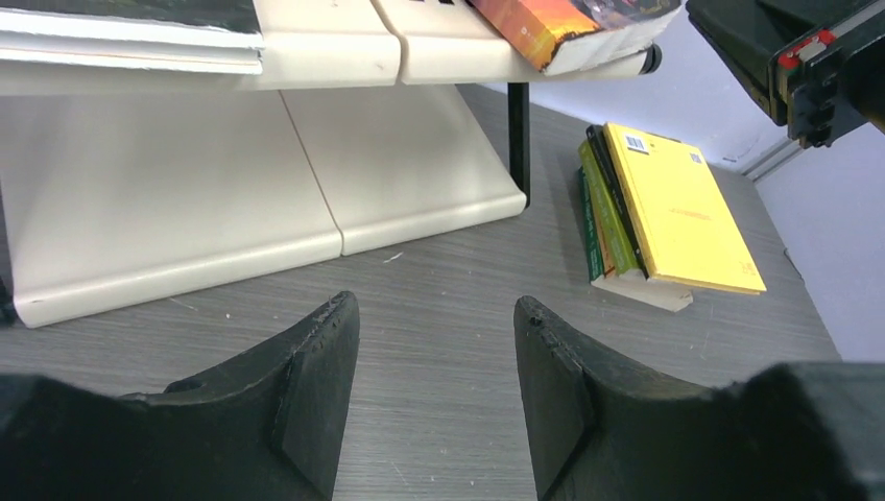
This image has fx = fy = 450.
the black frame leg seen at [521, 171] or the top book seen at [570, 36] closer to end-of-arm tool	the top book
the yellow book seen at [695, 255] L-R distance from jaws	11 inches right
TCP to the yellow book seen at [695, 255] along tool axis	9 inches
